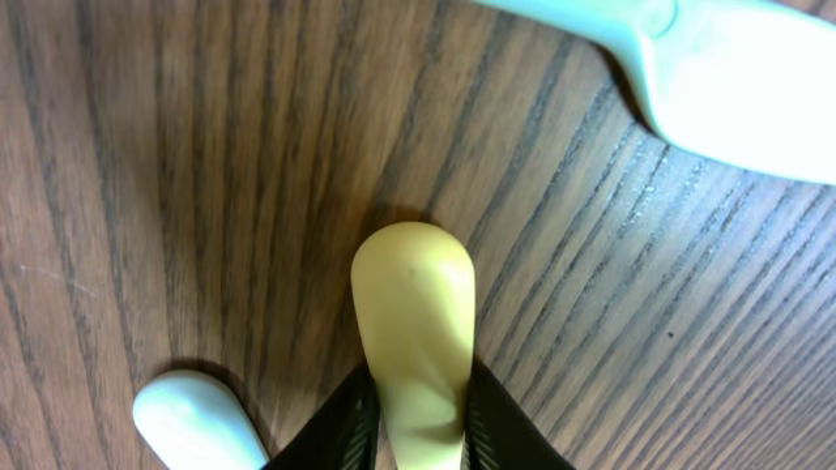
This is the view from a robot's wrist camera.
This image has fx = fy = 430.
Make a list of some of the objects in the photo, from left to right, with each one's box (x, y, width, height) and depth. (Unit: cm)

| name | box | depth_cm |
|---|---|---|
| white plastic handle | [133, 371, 135, 99] | 8.9 |
| light blue plastic spatula | [477, 0, 359, 184] | 6.3 |

